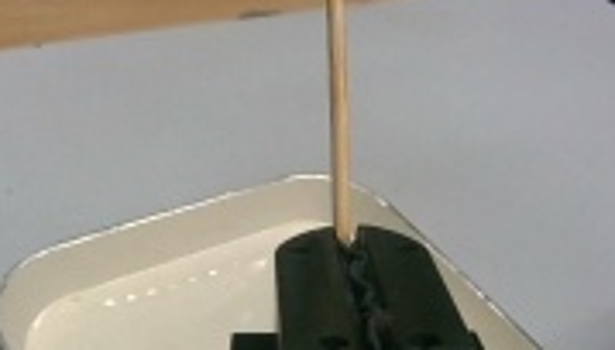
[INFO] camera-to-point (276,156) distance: 0.327 m
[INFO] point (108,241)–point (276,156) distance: 0.104 m
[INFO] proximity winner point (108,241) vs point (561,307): Point (108,241)
